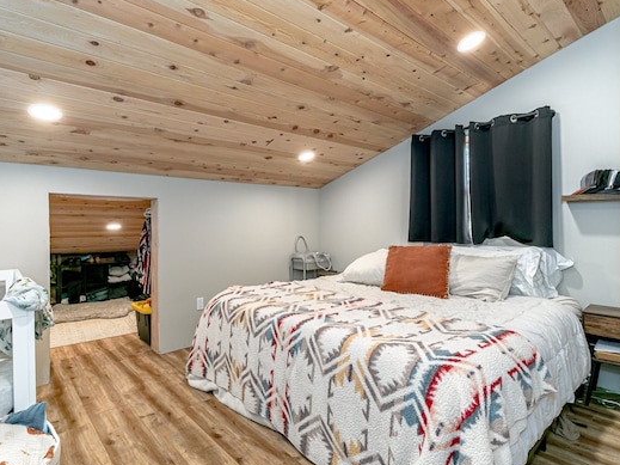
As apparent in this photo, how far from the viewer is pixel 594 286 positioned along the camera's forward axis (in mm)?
2691

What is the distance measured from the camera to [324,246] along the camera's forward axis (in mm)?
4655

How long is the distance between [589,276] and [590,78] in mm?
1468

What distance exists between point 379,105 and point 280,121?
0.83 m

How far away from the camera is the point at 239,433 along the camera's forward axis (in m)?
2.00

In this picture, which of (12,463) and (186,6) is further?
(186,6)

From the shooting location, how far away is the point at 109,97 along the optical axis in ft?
6.40

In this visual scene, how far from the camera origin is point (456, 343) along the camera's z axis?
5.14 ft

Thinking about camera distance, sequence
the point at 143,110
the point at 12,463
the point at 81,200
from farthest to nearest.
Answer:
the point at 81,200 → the point at 143,110 → the point at 12,463

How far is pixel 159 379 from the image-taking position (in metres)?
2.66

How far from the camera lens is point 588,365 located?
2378 millimetres

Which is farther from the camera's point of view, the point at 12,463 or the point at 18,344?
the point at 18,344

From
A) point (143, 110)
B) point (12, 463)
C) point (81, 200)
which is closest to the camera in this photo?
point (12, 463)

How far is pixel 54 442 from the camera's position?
1.30 metres

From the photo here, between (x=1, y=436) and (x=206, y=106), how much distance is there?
6.54 feet

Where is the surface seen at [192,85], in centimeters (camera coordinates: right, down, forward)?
(-72, -90, 205)

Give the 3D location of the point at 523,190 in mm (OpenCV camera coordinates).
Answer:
(1705, -338, 2899)

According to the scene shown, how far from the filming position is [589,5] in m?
2.36

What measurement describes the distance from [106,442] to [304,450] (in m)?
1.11

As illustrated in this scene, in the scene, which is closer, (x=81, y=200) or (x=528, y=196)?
(x=528, y=196)

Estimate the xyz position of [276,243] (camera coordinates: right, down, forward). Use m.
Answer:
(-0.43, 0.13, 4.25)

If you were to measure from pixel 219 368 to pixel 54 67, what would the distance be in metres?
2.04

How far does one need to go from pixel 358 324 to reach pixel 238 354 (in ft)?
2.81
